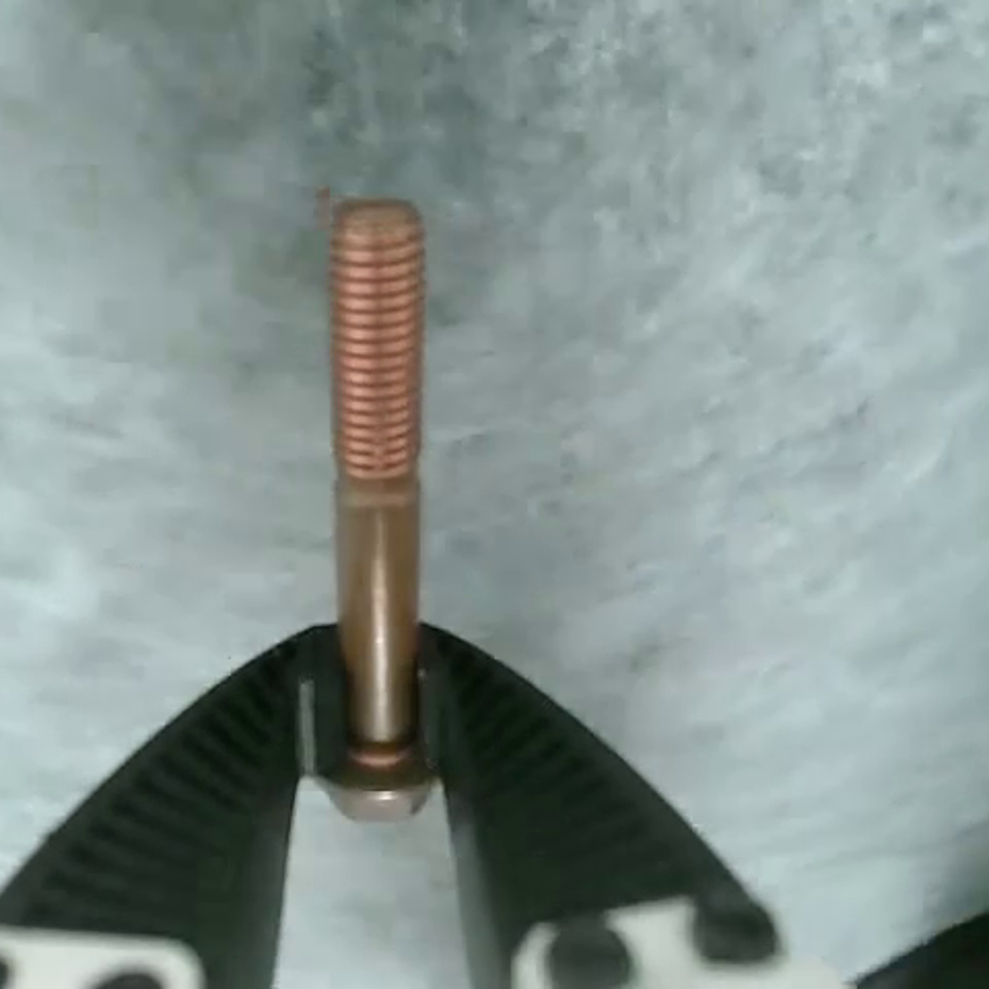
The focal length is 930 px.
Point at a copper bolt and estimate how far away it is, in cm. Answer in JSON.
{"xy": [376, 277], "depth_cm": 10.2}
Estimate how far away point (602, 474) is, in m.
0.171
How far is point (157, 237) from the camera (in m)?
0.148
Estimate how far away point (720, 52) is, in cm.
13.6
